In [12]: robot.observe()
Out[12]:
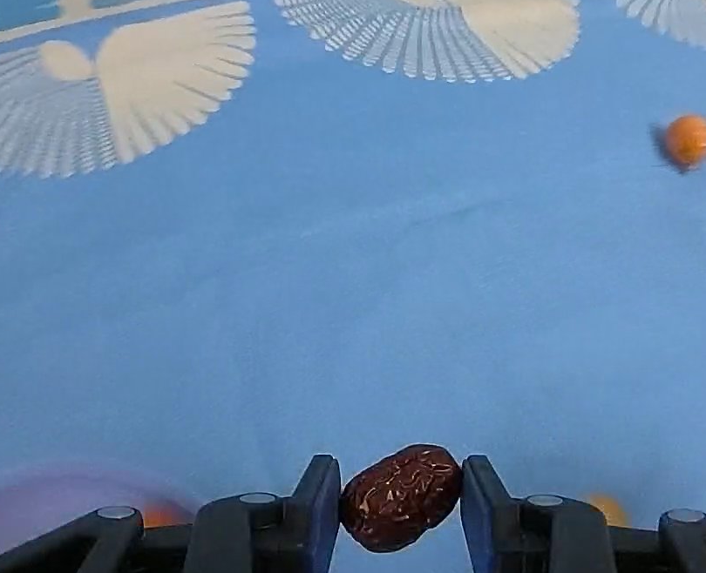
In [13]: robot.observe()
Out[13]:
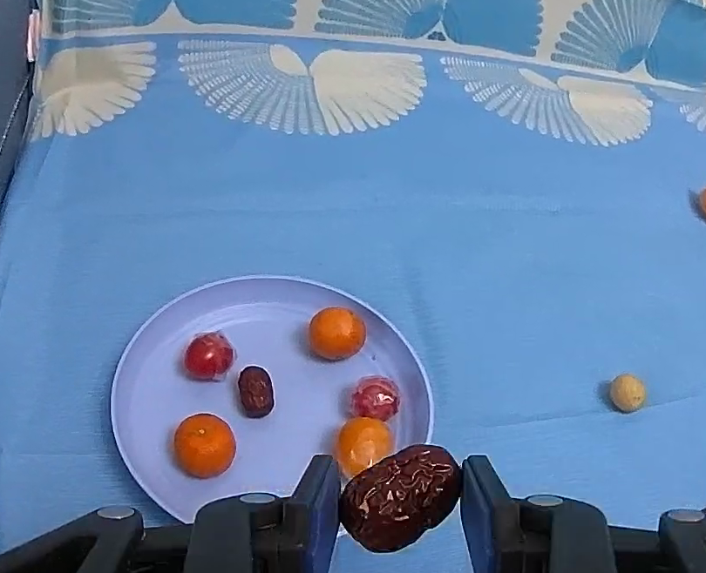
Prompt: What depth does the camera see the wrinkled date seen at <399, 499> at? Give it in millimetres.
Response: 134

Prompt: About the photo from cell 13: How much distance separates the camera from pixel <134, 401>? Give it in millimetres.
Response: 385

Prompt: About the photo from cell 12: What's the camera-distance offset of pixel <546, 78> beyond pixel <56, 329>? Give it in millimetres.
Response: 137

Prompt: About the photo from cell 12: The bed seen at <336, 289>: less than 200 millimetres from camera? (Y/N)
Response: N

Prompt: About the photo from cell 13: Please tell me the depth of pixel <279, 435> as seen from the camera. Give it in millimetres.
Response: 393

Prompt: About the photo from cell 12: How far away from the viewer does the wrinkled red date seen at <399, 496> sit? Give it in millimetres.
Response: 134

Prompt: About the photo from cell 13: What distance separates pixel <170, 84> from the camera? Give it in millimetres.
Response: 646

